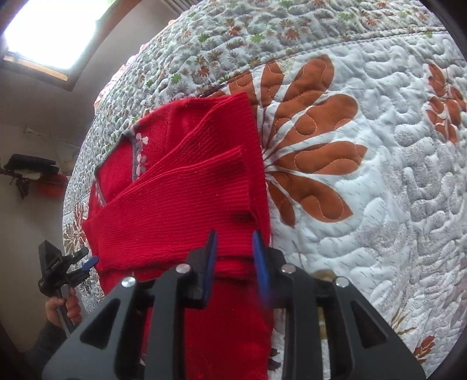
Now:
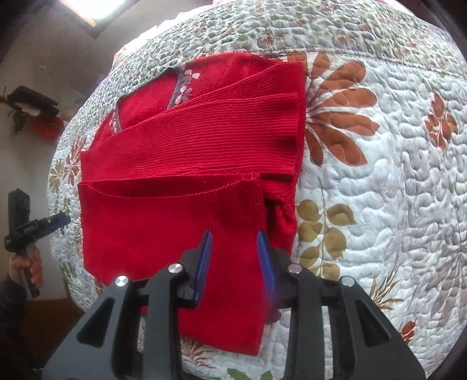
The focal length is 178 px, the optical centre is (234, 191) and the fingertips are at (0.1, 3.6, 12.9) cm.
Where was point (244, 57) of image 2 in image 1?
[180, 106]
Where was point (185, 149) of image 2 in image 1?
[154, 229]
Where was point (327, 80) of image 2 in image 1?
[283, 102]
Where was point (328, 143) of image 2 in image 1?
[298, 197]
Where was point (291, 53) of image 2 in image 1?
[233, 79]
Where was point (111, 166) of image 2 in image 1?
[106, 241]
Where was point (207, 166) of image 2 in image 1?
[176, 249]
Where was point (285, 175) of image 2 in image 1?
[246, 255]
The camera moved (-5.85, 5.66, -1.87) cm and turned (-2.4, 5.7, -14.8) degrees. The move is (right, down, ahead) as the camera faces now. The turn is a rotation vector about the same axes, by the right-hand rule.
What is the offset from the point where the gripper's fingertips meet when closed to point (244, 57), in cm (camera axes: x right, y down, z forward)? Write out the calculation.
In image 1: (180, 106)
Lens distortion: too large to triangulate
Depth ≈ 17.5 cm
Right of the camera ≈ 1.2 cm
Down from the camera ≈ -16.6 cm
From the fingertips = (right, down, depth) − fingertips = (1.2, -16.6, 17.5) − (0.1, 3.6, 12.9) = (1.1, -20.2, 4.6) cm
Between the fingers? no
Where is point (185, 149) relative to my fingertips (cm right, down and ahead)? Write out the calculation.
In image 1: (154, 229)
Lens distortion: too large to triangulate
Depth ≈ 19.2 cm
Right of the camera ≈ -5.6 cm
Down from the camera ≈ -4.7 cm
From the fingertips = (right, down, depth) − fingertips = (-5.6, -4.7, 19.2) − (0.1, 3.6, 12.9) = (-5.7, -8.3, 6.3) cm
Between the fingers? no
